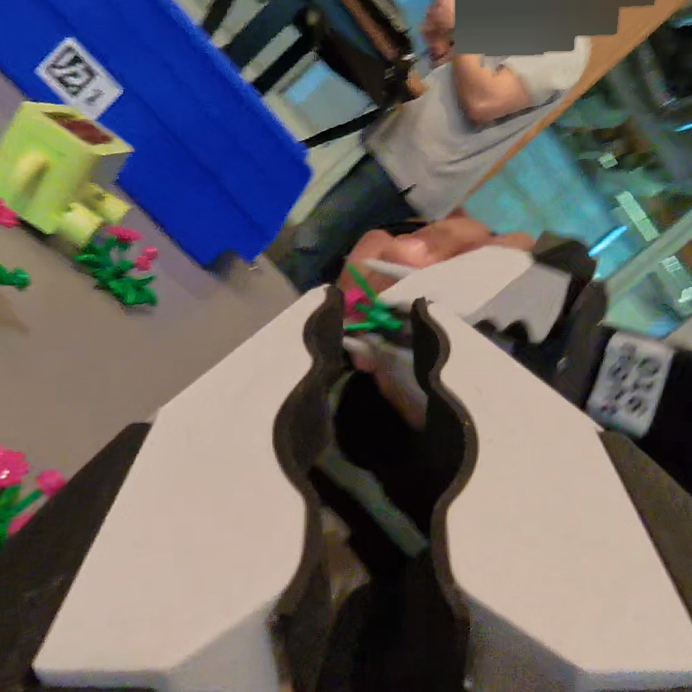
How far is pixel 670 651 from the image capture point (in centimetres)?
6.3

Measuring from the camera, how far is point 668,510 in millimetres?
78

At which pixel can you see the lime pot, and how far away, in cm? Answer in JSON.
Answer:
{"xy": [47, 166], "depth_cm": 28.2}

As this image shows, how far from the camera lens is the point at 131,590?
0.238 feet

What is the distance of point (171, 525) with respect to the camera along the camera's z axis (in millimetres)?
80

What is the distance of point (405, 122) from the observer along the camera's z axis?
1.977m

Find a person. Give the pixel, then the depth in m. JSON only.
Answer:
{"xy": [456, 124], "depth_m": 1.962}

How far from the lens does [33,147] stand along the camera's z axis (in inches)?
11.06
